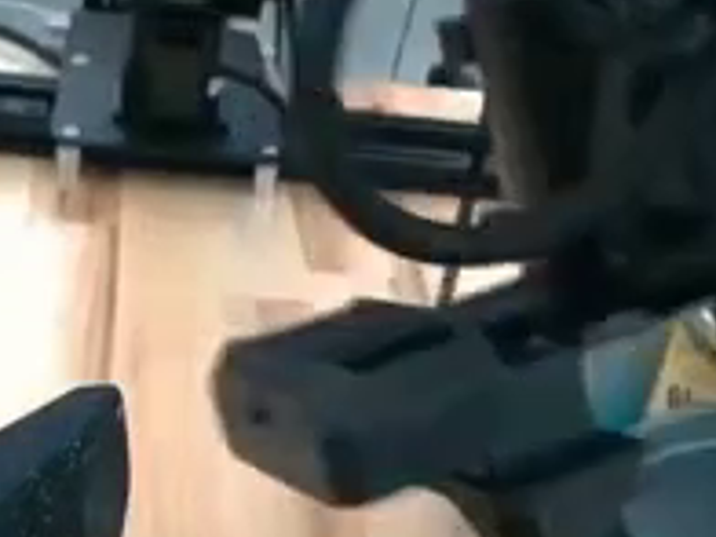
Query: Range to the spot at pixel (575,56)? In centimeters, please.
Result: 20.6 cm
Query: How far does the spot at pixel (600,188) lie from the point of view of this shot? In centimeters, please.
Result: 20.1 cm
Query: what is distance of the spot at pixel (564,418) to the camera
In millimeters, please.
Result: 197 mm
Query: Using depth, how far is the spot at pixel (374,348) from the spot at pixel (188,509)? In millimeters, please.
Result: 259 mm
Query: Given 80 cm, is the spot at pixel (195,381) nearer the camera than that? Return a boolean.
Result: true
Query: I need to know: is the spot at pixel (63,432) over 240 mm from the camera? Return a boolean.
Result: false
